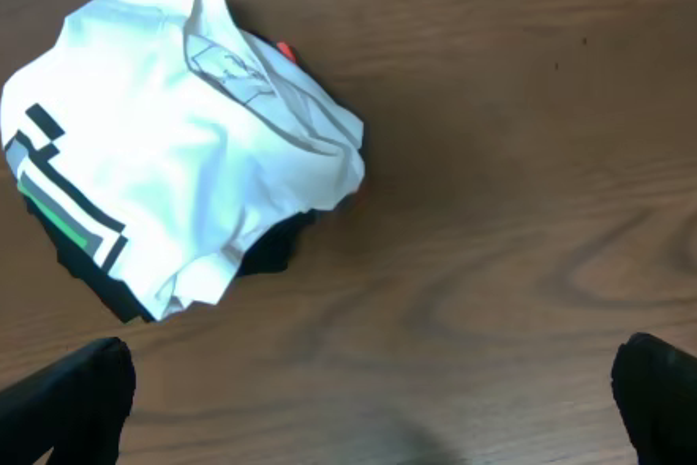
Input: Test item: indicate whether the white cloth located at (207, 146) is located left or right of the gripper.
Output: left
Input: What's the distance from my viewpoint to the white cloth? Measure in centimetres. Leave out the unit.
Output: 32.1
